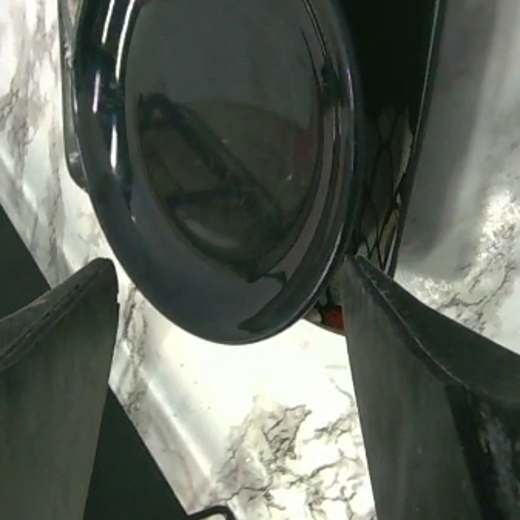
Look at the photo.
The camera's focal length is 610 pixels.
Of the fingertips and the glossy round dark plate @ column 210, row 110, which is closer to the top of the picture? the glossy round dark plate @ column 210, row 110
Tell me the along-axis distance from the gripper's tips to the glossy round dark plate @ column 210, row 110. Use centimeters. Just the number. 7.4
